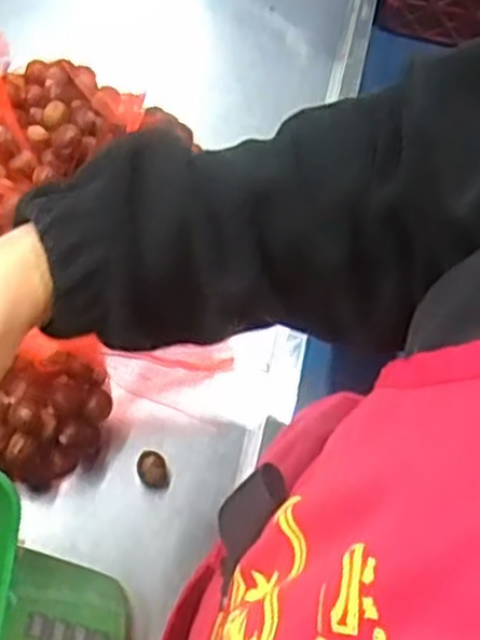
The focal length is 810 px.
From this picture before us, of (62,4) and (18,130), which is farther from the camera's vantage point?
(62,4)

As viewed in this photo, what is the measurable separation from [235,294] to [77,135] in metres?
0.311

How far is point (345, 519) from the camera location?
0.280 metres

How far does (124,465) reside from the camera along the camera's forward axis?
0.605 m

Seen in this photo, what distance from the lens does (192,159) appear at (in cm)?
35.4

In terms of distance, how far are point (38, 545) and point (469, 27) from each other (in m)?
1.748

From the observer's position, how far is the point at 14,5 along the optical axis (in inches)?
30.85

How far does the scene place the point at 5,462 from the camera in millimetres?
547

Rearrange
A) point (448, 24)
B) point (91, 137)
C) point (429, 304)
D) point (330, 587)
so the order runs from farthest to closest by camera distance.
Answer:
point (448, 24)
point (91, 137)
point (429, 304)
point (330, 587)

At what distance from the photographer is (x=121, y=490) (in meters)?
0.596

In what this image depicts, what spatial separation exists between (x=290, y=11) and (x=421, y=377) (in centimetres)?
64.4

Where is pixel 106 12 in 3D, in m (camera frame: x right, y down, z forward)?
(-0.138, -0.318, 0.806)

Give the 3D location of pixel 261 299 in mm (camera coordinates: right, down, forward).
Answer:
(10, -10, 390)

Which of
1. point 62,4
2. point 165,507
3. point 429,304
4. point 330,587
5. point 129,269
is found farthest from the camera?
point 62,4

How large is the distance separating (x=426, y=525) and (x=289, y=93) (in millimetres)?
604

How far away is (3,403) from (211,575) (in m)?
0.181

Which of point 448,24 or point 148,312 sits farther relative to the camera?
point 448,24

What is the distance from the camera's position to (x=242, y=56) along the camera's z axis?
2.498 feet

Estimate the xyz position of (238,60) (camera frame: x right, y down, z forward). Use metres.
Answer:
(-0.001, -0.248, 0.758)

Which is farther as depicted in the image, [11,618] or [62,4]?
[62,4]

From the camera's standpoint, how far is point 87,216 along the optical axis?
33.2 centimetres

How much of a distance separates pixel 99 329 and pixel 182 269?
0.045 meters

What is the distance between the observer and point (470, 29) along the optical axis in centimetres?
193.3
